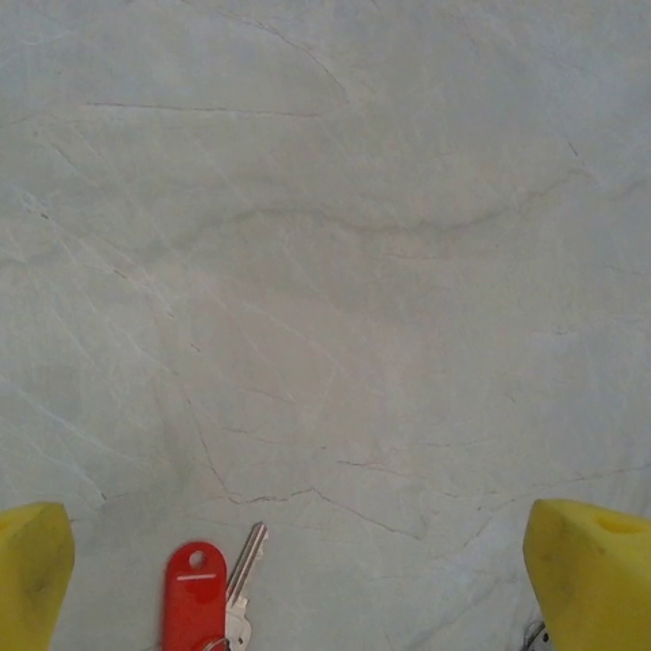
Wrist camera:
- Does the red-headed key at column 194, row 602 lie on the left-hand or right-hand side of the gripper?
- left
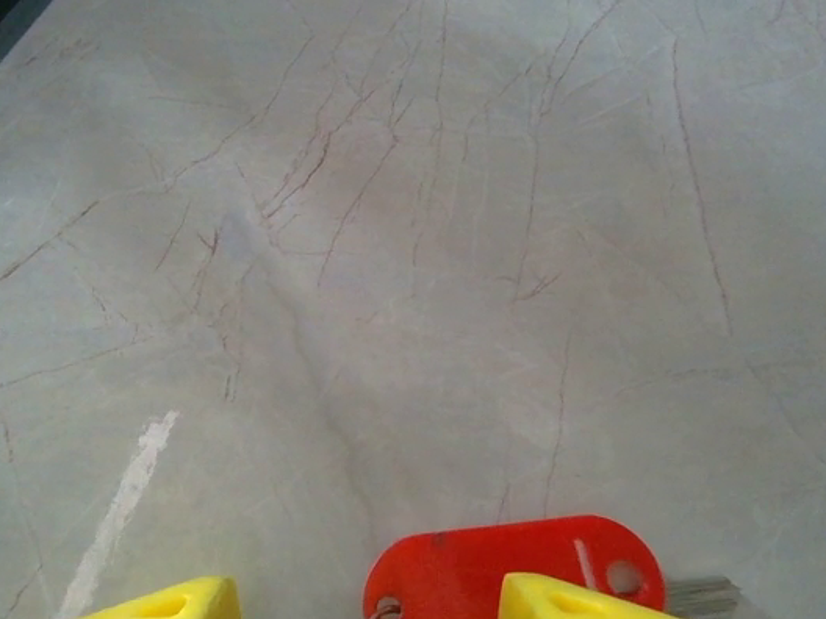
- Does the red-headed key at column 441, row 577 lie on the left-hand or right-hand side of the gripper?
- right
